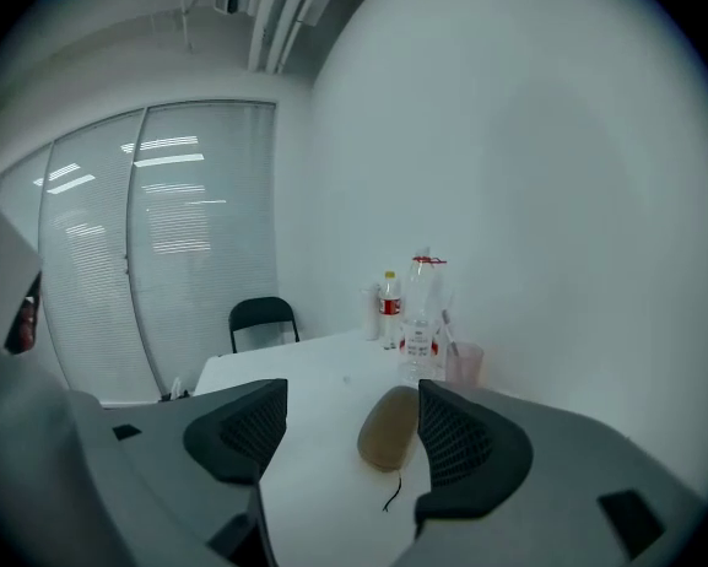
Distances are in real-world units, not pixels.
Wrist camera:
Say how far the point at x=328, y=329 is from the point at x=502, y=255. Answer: 86.0 cm
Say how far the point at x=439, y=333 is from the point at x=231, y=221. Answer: 142.6 cm
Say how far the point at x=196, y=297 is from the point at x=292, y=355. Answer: 107.6 cm
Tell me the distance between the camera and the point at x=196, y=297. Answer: 108.6 cm
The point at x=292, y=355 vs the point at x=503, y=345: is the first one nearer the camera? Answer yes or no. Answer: no
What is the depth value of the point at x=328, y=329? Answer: 97.8 cm
